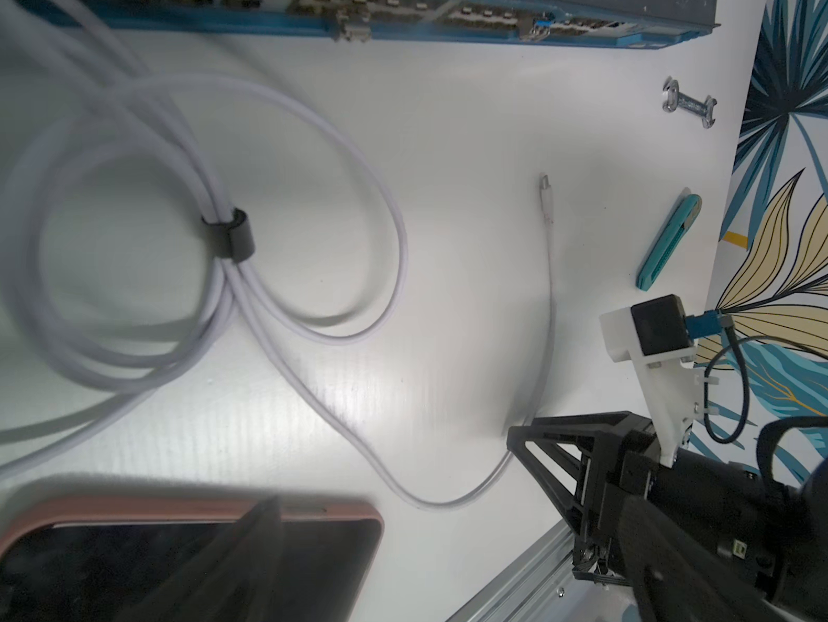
Prompt: Which way should I jog the tool to line it up with the phone @ (111, 572), left or right? Reply in plain English.
Response: Should be left.

Prompt: wrist view, how much up or down to line the jaws with the phone @ (111, 572)? Reply in plain English.
Response: A correction of 5 cm down.

Prompt: Please report the distance between the lens and the phone @ (111, 572). Reply in plain English.
Response: Around 13 cm.

